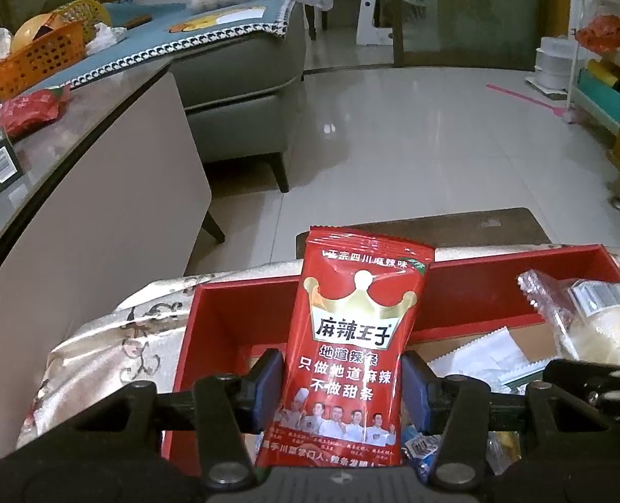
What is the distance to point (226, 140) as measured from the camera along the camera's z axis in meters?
0.766

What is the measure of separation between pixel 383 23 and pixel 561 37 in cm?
96.0

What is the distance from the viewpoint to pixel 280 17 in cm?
63.3

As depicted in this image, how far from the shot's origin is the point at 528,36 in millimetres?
1362

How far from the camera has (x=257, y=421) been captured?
0.327 ft

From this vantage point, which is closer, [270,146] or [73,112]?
[73,112]

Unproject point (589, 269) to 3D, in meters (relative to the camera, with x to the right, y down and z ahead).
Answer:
(0.199, 0.011, 0.223)

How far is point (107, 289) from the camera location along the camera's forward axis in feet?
1.282

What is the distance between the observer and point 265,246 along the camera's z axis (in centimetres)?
78.8

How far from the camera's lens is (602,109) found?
79.6cm

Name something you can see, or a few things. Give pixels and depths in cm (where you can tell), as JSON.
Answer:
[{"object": "red snack packet", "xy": [356, 333], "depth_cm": 15.3}, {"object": "grey sofa", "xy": [245, 80], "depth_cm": 67.8}, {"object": "orange basket", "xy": [38, 56]}, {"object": "long grey counter", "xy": [95, 142], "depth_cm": 37.4}, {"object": "red box", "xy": [483, 295], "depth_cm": 24.2}, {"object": "cake packet", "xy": [618, 323], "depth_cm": 11.5}]

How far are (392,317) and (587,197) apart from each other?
88.9 centimetres

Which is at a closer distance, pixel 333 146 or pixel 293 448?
pixel 293 448

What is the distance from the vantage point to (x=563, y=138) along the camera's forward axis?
3.187ft

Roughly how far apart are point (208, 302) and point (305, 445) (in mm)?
128

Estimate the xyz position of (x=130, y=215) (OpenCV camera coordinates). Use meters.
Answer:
(-0.228, -0.048, 0.453)

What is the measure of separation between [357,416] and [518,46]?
1875 millimetres
